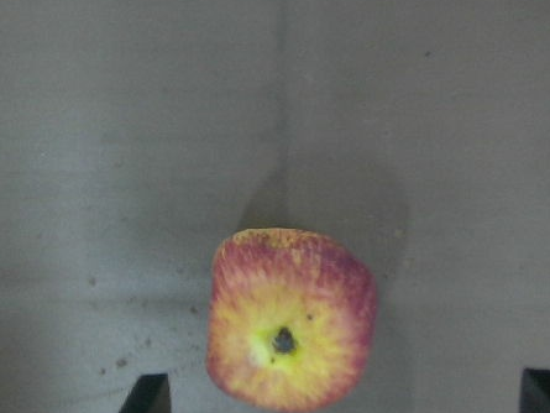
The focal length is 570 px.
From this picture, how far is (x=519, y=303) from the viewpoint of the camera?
0.244m

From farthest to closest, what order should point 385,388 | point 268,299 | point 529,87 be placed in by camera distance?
1. point 385,388
2. point 529,87
3. point 268,299

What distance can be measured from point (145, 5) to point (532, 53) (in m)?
0.160

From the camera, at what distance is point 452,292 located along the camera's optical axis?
24.5 cm

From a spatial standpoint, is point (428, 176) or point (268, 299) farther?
point (428, 176)

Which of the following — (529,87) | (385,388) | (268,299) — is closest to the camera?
(268,299)

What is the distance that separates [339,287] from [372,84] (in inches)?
3.52

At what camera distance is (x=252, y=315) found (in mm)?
193

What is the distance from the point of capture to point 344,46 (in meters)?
0.233

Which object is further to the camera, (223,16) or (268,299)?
(223,16)

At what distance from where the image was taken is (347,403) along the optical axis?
0.256m

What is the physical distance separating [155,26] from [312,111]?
74mm

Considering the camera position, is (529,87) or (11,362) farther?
(11,362)

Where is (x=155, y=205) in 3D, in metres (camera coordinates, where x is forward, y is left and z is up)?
(0.249, 0.051, 0.000)

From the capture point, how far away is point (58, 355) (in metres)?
0.262

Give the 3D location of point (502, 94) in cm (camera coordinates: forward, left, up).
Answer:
(23.2, -9.4, 4.6)

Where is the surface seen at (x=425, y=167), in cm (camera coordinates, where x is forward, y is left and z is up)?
(23.8, -6.3, 1.6)

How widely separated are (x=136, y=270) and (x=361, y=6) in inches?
5.77

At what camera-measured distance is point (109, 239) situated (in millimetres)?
253

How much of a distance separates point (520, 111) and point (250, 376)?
150mm

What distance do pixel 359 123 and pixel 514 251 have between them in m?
0.086

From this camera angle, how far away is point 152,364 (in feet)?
0.851

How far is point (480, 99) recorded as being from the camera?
0.763ft
